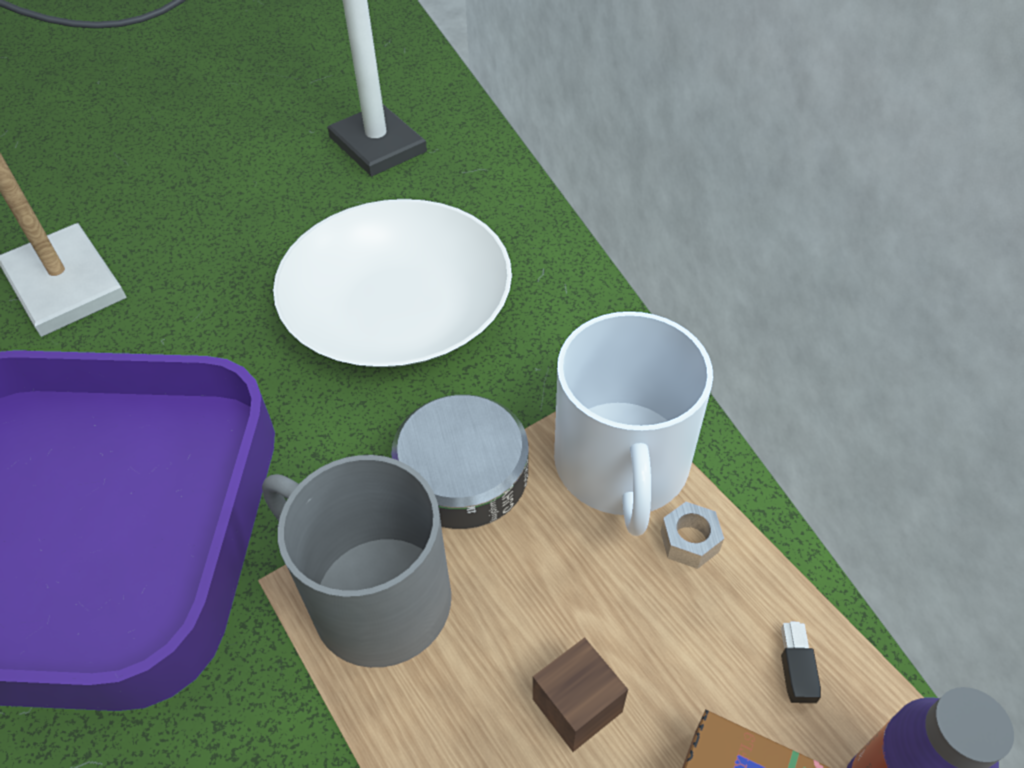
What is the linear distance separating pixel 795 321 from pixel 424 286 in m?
0.60

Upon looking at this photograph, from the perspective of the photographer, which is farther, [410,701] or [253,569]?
[253,569]

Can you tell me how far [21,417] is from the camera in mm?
601

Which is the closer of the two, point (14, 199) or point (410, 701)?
point (410, 701)

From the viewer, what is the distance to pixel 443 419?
553 millimetres

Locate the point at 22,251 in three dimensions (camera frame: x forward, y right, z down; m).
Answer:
(0.689, -0.386, -0.104)

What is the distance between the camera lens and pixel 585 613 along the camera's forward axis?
507 millimetres

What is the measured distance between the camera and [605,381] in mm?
578

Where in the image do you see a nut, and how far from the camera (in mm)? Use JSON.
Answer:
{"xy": [695, 521], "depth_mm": 534}

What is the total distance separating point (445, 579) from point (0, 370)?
13.84 inches

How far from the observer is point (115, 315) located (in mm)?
665

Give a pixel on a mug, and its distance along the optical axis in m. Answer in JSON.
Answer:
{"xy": [629, 390], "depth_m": 0.587}

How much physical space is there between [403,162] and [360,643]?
0.46 meters

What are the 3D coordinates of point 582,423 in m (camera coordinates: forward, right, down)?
(0.494, 0.040, 0.022)

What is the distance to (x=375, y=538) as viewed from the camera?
532 millimetres

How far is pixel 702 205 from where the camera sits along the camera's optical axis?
3.988 feet

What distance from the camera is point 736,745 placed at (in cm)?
42.5

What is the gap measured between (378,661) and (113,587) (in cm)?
17.1
